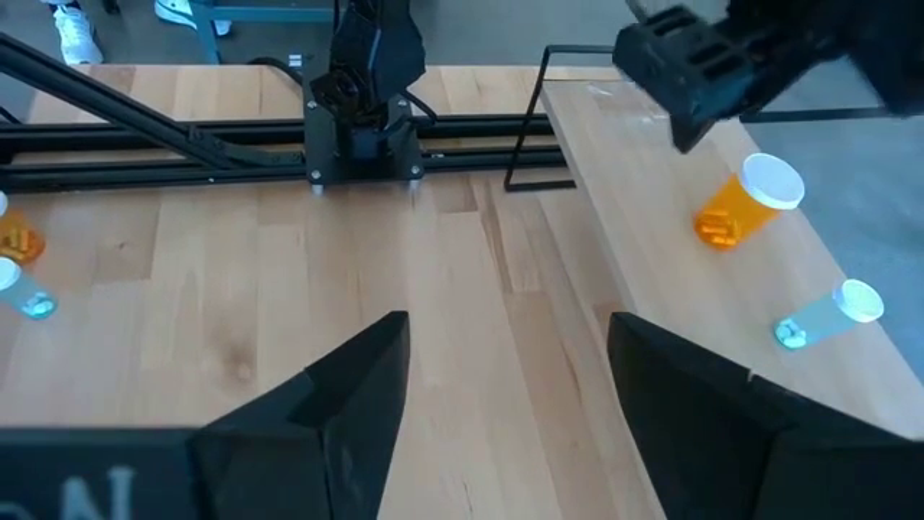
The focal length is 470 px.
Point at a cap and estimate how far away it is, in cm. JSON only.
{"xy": [10, 272], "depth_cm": 35.2}
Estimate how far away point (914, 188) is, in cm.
199.9
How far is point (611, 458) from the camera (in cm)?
41.4
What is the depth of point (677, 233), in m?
0.370
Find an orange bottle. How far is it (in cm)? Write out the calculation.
Pixel: (761, 192)
Edge pixels: (725, 184), (767, 220)
Apparent span = sqrt((767 - 725)^2 + (220 - 184)^2) = 55 px
True span ≈ 3.8 cm
Distance from the camera = focal length * true span / apparent span = 470 * 3.8 / 55 = 32.5 cm
